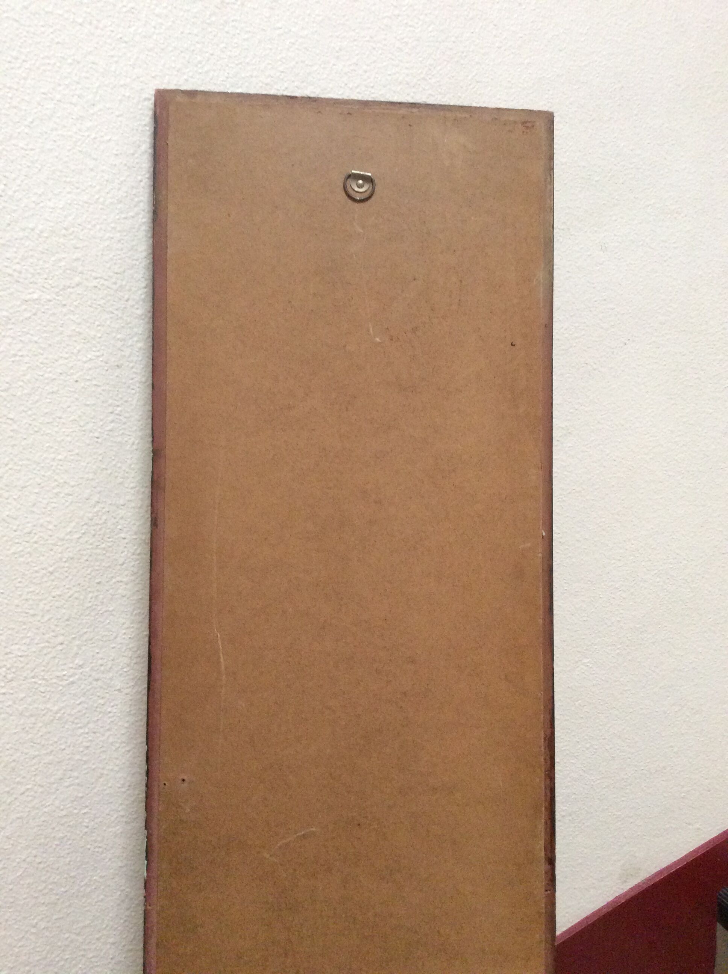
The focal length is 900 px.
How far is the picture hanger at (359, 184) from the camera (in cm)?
72.5
